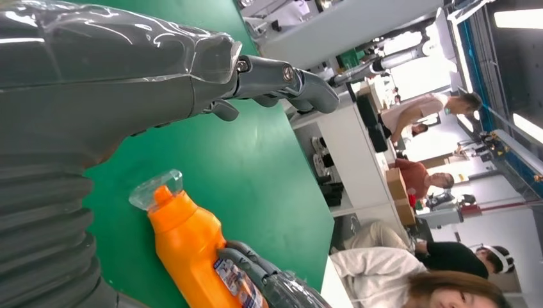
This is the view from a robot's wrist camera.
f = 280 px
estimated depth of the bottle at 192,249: 31.5 centimeters
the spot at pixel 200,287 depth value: 31.5 centimeters
